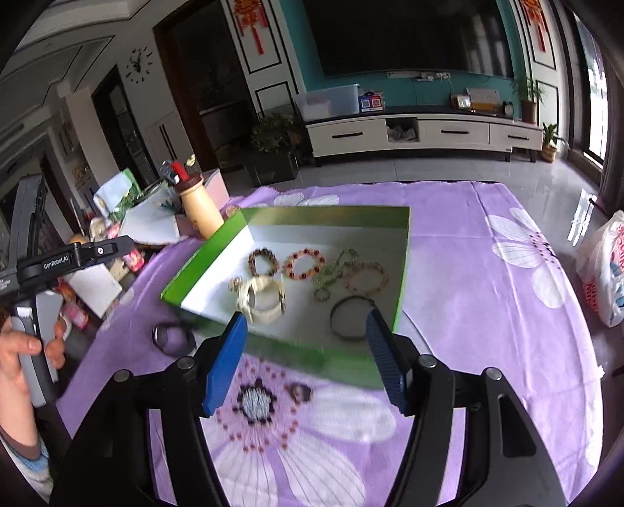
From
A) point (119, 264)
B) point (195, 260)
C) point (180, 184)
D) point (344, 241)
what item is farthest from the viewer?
point (119, 264)

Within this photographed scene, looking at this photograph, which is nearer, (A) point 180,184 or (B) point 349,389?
(B) point 349,389

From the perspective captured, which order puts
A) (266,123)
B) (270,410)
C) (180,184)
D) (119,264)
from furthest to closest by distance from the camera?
(266,123) > (119,264) > (180,184) > (270,410)

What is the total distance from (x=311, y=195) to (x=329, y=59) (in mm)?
1684

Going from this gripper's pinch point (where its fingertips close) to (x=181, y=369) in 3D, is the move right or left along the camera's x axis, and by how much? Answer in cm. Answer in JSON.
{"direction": "left", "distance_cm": 4.4}

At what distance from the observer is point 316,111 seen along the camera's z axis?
158.2cm

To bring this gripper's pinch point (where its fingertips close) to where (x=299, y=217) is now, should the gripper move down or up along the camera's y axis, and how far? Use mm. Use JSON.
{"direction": "up", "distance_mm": 92}

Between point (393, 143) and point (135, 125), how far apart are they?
3086 millimetres

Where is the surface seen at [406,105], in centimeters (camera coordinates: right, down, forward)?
(82.1, -123.4, 159.7)

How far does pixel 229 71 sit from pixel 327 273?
395.3cm

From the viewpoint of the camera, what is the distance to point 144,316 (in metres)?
0.350

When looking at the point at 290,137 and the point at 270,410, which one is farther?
the point at 290,137

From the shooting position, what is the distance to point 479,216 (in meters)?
0.338

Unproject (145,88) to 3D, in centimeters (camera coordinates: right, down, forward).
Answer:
(-193.1, -195.7, 183.0)

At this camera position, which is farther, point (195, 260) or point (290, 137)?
point (290, 137)

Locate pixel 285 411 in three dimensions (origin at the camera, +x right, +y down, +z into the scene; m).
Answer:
(-0.022, 0.154, 0.198)

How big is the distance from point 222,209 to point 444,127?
165.6 cm

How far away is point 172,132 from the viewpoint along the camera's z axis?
7.245 feet

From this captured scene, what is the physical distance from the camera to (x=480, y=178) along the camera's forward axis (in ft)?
4.063

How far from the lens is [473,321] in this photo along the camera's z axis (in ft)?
0.701

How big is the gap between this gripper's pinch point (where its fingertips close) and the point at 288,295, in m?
0.190

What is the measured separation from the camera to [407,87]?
1.484m

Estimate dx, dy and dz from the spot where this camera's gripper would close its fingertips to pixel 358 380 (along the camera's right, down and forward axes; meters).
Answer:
(0.043, 0.074, 0.057)

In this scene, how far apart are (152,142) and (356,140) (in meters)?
2.514

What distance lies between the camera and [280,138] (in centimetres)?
185.0

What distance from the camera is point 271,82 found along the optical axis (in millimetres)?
1694

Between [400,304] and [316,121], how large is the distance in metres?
1.770
